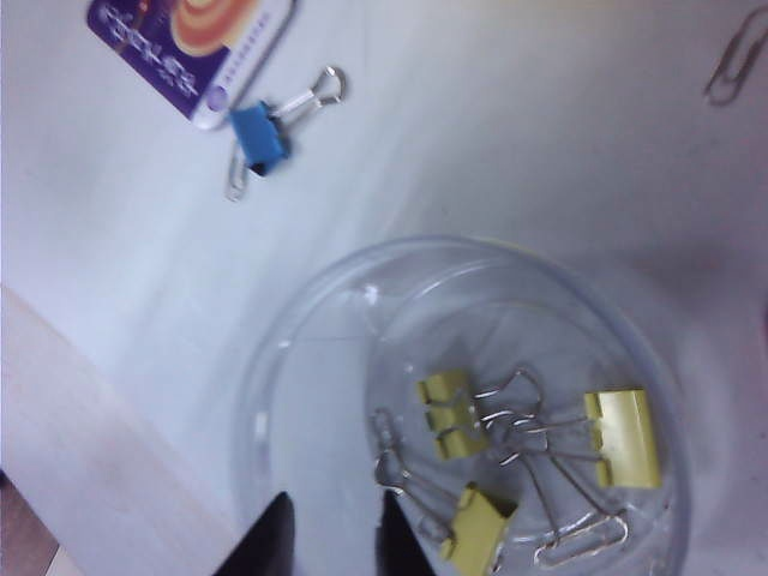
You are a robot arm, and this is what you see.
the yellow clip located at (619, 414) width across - 16 millimetres
